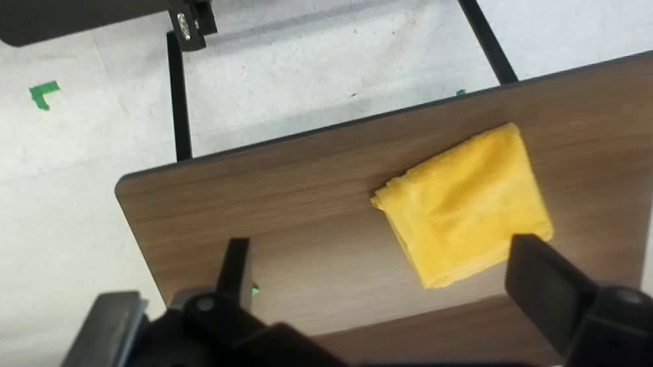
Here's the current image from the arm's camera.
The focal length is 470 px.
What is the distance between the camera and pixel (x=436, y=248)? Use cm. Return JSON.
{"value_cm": 57.8}
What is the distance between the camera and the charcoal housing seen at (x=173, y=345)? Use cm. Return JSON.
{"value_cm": 10.2}
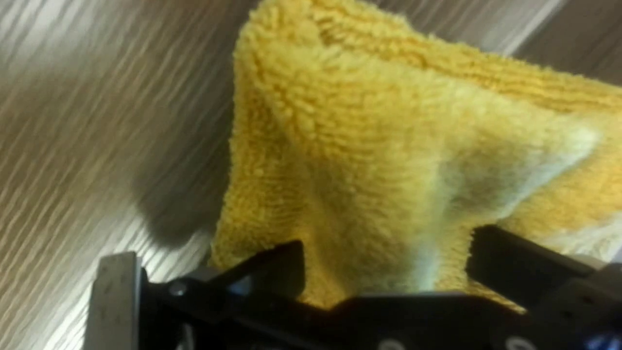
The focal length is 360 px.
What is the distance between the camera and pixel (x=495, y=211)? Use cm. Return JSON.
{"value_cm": 12.8}
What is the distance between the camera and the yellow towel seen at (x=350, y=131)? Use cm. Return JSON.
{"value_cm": 10.7}
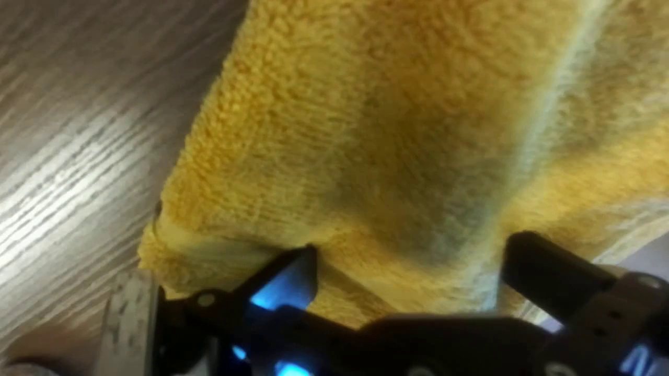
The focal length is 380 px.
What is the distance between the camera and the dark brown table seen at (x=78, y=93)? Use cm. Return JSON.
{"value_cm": 10.1}
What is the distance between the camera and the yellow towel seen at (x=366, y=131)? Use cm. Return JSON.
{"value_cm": 11.8}
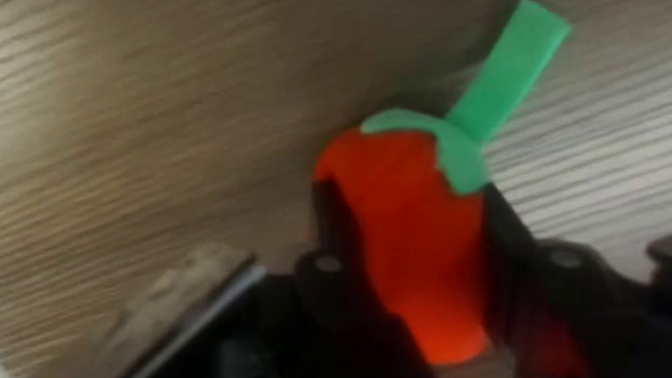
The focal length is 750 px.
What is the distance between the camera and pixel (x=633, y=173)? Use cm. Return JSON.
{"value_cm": 19.0}
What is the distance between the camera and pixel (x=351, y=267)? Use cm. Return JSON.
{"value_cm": 12.7}
